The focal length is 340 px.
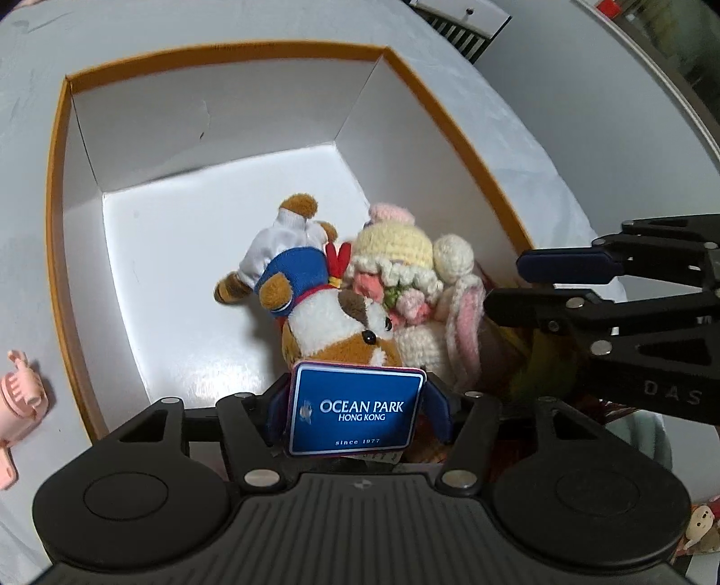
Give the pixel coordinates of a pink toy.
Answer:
(18,395)

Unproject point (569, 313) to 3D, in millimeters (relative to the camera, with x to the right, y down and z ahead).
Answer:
(80, 5, 111)

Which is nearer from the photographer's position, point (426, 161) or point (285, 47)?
point (285, 47)

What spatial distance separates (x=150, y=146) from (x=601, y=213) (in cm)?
136.9

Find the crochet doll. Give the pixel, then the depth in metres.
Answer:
(404,269), 0.182 metres

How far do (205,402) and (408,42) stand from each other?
0.679 metres

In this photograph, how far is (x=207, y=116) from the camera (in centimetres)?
17.6

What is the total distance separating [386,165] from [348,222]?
0.057 m

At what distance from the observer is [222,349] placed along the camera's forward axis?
0.615 feet

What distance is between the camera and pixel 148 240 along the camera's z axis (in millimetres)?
191

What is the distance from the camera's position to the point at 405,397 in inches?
4.99

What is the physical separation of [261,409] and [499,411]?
74 millimetres

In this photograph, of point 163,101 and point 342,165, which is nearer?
point 163,101

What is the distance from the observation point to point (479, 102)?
50.0 centimetres

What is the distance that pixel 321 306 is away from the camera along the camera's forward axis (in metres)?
0.151

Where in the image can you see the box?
(59, 225)

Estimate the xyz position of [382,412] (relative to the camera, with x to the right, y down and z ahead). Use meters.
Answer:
(0.008, 0.043, 0.123)

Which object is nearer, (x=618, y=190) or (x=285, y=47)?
(x=285, y=47)

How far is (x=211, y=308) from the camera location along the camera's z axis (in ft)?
0.636

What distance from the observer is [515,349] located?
0.167 meters

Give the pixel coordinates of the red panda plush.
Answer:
[342,333]
